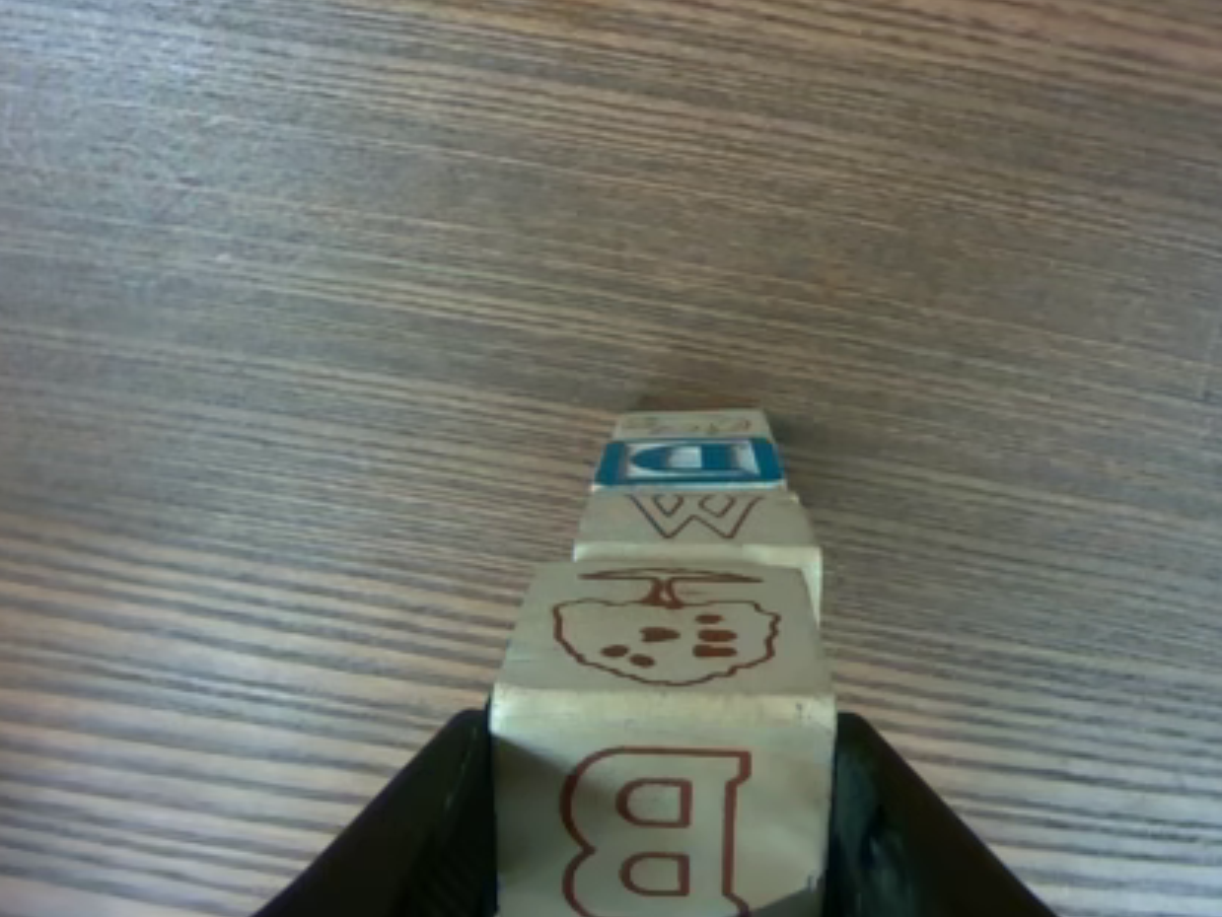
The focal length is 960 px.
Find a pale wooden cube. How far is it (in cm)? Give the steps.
Pixel: (661, 717)
Edge pixels: (495, 751), (829, 751)
Span in pixels = 829 - 495 = 334 px
Real span ≈ 3.0 cm
Depth = focal length × real span / span in pixels = 960 × 3.0 / 334 = 8.6 cm
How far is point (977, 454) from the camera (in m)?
0.204
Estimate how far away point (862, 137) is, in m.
0.191
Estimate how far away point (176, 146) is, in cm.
19.6
